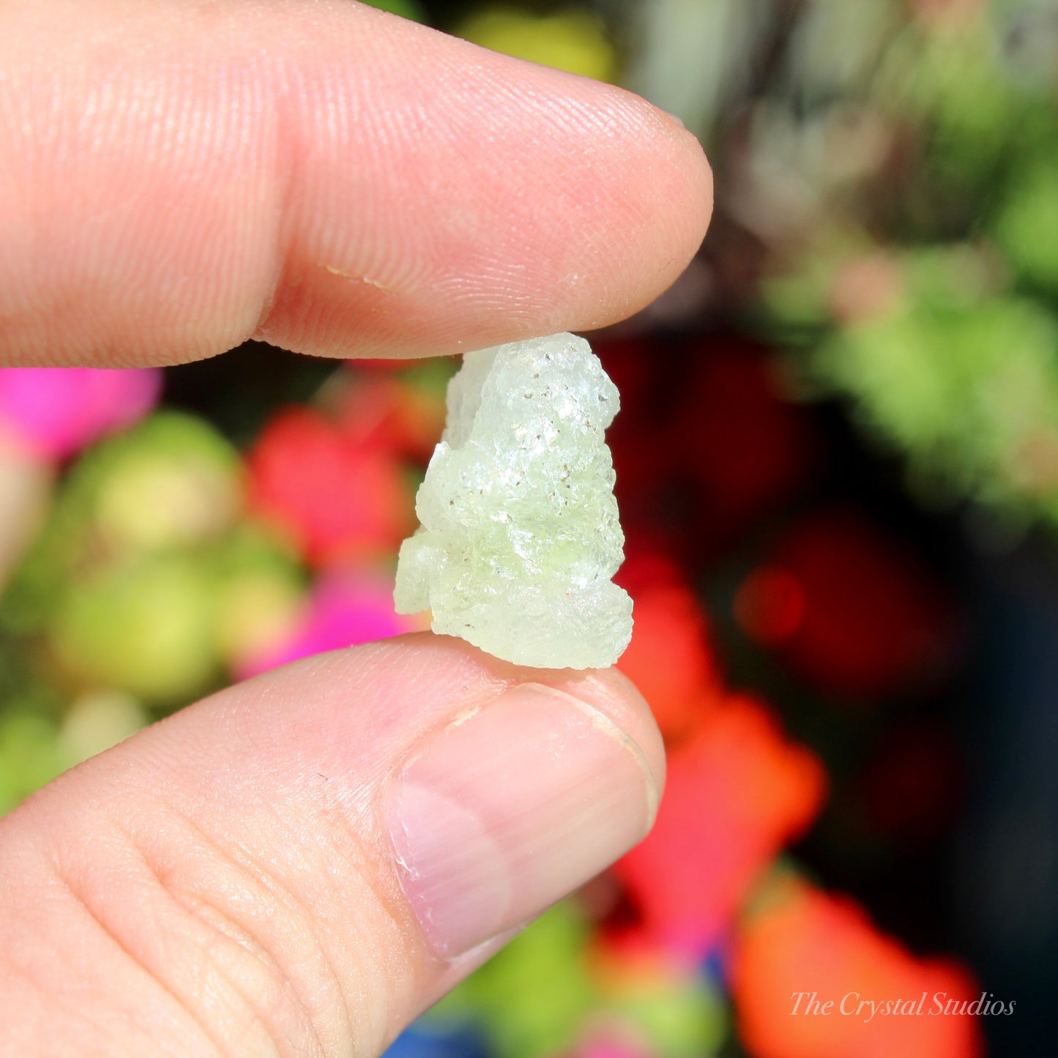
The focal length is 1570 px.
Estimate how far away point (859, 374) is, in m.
0.135
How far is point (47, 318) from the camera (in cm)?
8.9
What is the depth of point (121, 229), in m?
0.088
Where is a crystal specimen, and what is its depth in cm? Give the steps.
Pixel: (523, 512)
Edge pixels: (520, 661), (526, 341)
Size in pixels = √((526 − 520)² + (661 − 341)²) = 320 px
Actual size ≈ 1.9 cm
Distance = focal length × actual size ÷ size in pixels = 1570 × 1.9 ÷ 320 = 9.3 cm
